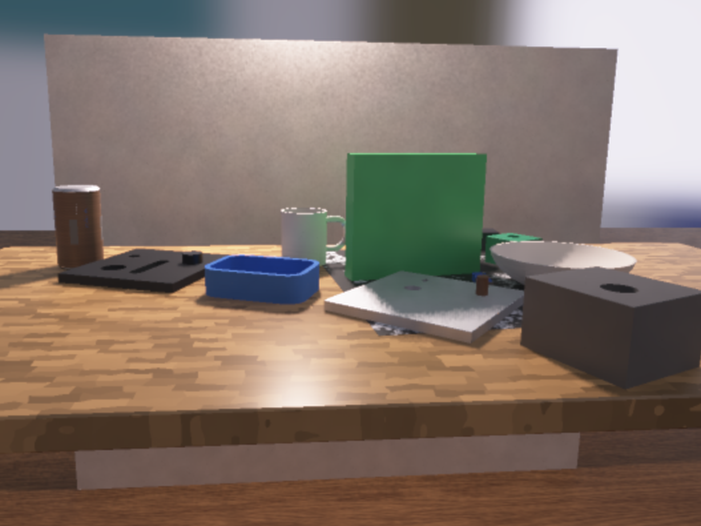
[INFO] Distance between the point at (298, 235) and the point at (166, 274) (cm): 20.9
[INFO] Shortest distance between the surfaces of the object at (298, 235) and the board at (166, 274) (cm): 7.5
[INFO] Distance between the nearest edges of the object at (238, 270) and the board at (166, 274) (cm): 3.7
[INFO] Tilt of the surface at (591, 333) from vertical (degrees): 0
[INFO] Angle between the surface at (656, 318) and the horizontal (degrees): 90
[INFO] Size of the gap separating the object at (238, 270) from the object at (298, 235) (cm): 9.2
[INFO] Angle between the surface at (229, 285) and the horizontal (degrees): 90
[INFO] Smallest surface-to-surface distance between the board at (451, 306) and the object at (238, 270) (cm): 3.9
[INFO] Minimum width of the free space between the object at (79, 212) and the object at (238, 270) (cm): 21.8
